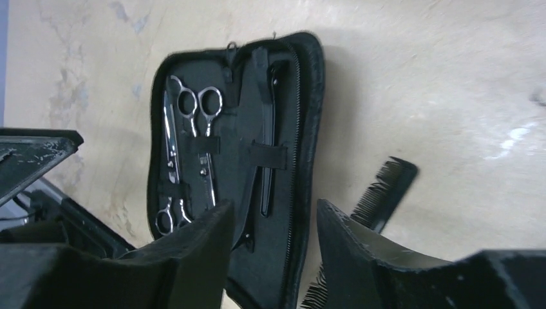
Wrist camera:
Operator: Sighting down the gripper, is the black zip case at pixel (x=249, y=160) within 50 mm of that line? Return a boolean.
Robot: True
Operator: camera to the black zip case distance pls
Robot: About 212 mm
